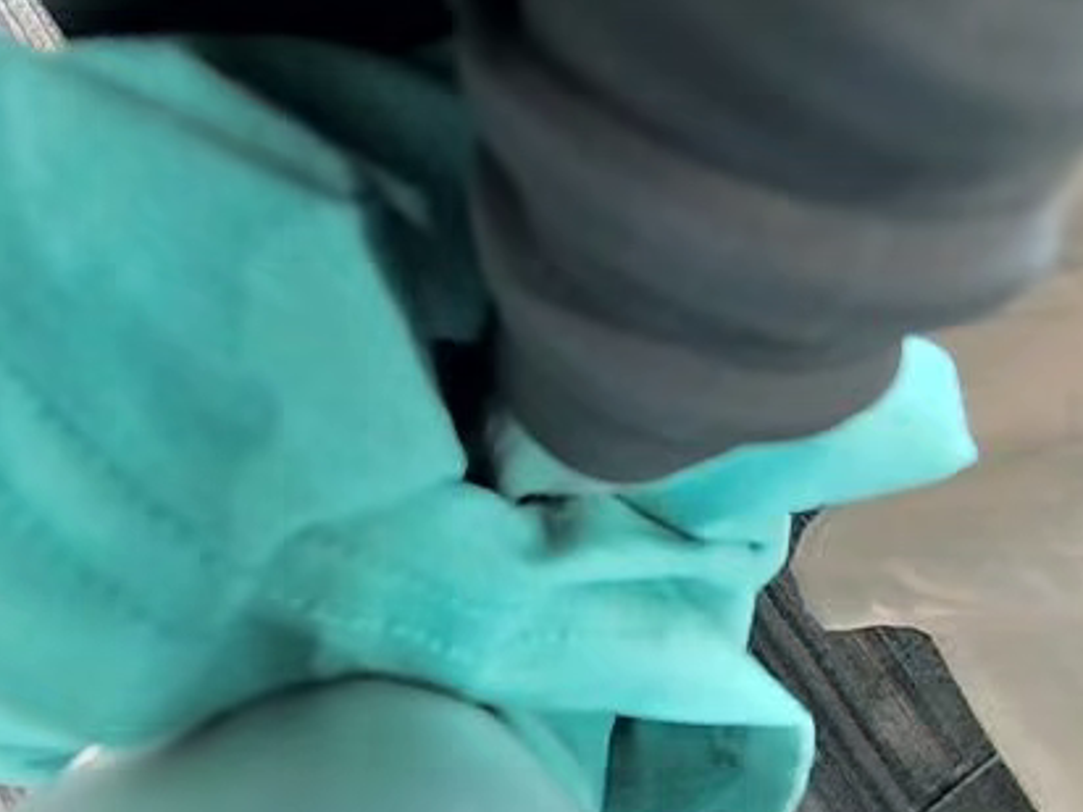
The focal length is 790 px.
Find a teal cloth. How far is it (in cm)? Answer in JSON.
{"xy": [98, 421], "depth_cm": 8.2}
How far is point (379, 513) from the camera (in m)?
0.09
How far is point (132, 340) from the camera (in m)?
0.08
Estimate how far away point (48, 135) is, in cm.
7.6
